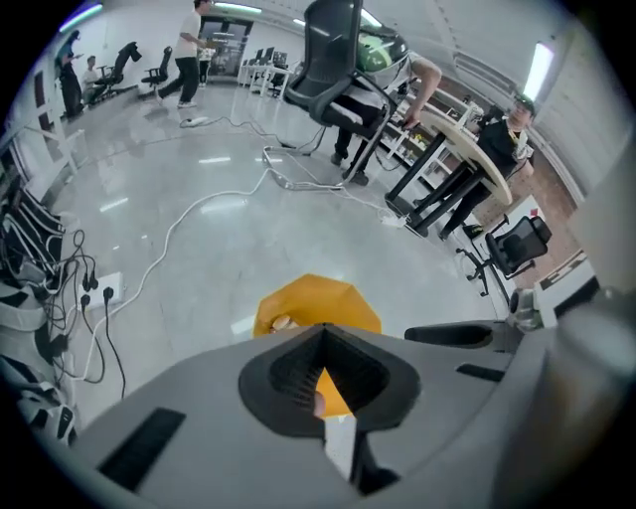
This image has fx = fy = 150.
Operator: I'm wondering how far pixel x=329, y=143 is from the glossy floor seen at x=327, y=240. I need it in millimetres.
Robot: roughly 1530 mm
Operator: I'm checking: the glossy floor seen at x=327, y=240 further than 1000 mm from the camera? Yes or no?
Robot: No.
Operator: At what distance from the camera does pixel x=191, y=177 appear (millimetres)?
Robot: Depth: 587 mm.
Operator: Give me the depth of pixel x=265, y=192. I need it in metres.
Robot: Estimated at 0.727 m.
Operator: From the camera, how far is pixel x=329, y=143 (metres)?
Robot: Somewhere near 1.584 m.
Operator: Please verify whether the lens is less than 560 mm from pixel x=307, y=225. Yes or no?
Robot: No.
